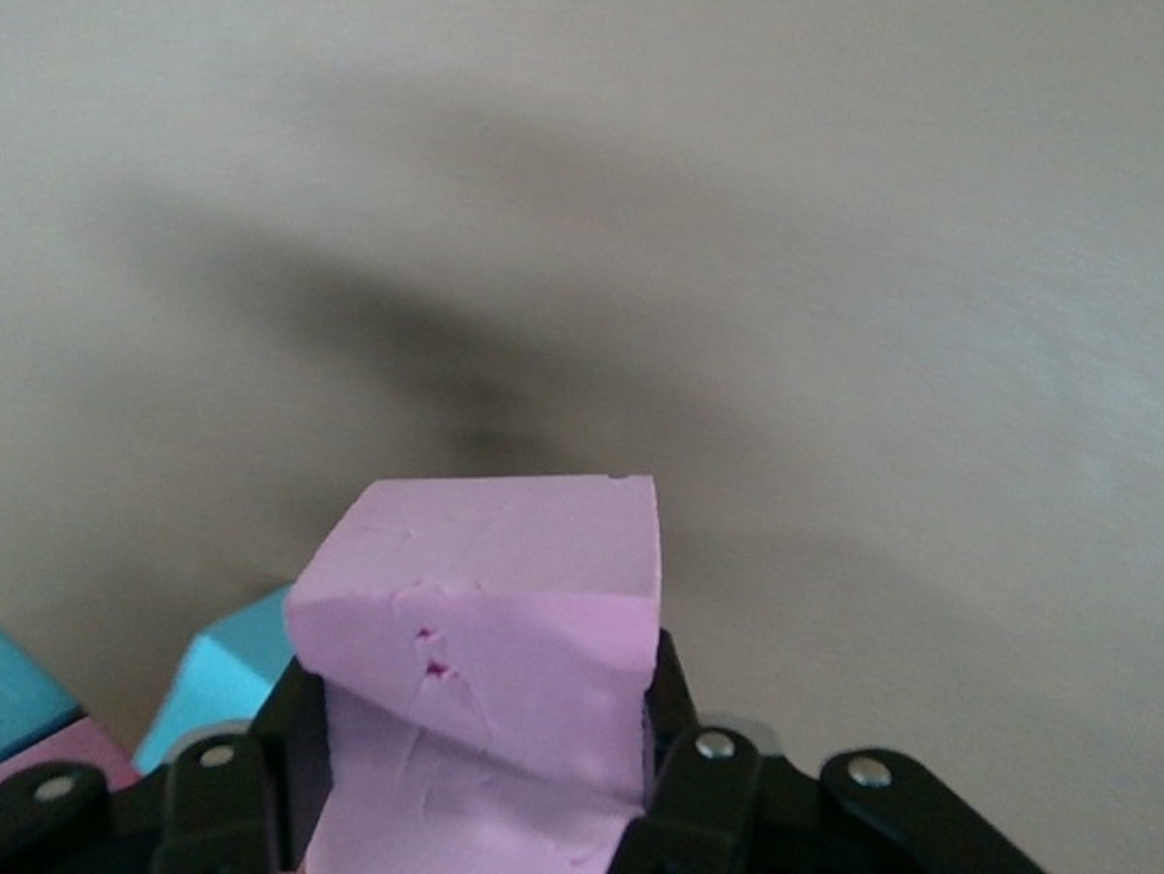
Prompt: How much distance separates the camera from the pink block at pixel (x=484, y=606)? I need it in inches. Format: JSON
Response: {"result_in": 5.1}

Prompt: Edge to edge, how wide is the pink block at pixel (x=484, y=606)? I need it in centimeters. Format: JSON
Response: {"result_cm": 5.9}

